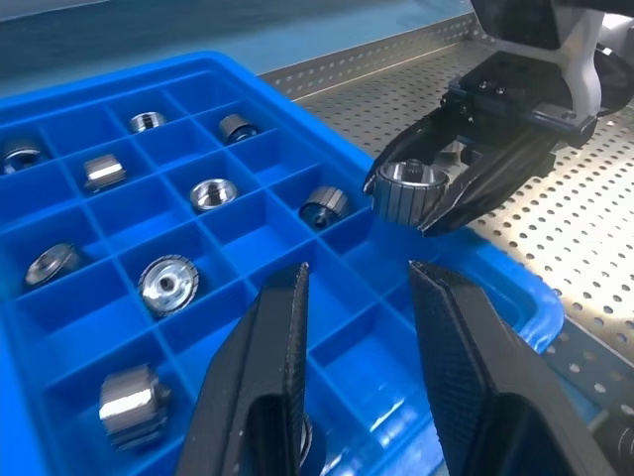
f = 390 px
### Camera distance of the spot at pixel (318, 387)?
18.3 cm

### Depth-wise, the spot at pixel (452, 211) or the spot at pixel (627, 249): which comes first?
the spot at pixel (452, 211)

### What's the depth to the spot at pixel (190, 279)?
22.3 cm

### How far back from the lens is the spot at pixel (607, 179)?
37.7 cm

### What is the depth value of the spot at pixel (374, 191)?
19.4 cm

### Please tell me the depth of the spot at pixel (204, 324) as seen from the camera.
21.3 cm

